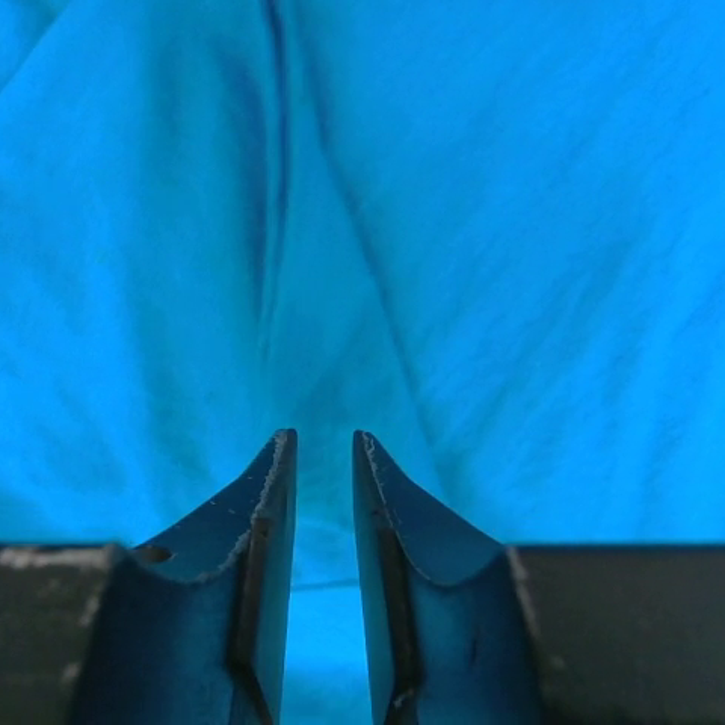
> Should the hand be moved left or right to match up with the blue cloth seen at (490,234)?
Right.
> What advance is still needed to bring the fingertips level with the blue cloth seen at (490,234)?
~4.8 centimeters.
